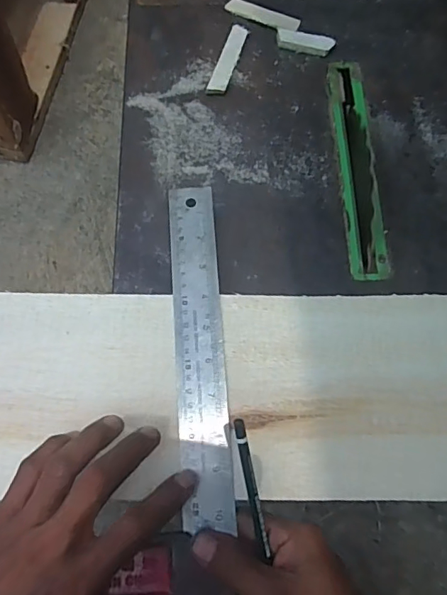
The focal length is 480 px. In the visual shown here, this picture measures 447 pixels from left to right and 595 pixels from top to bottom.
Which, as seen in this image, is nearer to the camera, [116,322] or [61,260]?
[116,322]

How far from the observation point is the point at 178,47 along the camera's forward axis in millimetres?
478

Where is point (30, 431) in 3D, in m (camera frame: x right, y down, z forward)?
(-0.139, 0.096, 0.352)

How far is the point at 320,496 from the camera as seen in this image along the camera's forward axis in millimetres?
344

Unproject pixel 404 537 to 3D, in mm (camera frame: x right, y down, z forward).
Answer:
(205, 271, 564)

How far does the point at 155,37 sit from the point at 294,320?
0.324 meters

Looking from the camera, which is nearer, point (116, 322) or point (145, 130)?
point (116, 322)

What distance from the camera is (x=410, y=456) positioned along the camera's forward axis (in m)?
0.347

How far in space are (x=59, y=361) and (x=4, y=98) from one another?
41.7cm

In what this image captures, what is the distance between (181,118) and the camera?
0.455 m

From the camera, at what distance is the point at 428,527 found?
0.566 metres

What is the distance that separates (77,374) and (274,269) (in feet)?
0.589

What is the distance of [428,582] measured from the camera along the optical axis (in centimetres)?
55.3

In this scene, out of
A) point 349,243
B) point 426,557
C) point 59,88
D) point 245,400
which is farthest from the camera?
point 59,88

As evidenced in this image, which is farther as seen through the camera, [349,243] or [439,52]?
[439,52]

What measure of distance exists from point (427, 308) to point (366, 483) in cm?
14.1

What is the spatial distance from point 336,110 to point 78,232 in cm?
39.1

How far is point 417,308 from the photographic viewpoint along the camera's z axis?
384 millimetres

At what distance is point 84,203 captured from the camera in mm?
692

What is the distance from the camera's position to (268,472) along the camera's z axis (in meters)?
0.349

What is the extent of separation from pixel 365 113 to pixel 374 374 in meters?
0.254

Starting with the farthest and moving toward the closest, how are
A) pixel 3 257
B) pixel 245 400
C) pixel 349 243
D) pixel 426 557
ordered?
pixel 3 257
pixel 426 557
pixel 349 243
pixel 245 400

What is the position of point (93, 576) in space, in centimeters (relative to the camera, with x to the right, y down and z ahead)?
(-7.2, 15.4, 27.5)
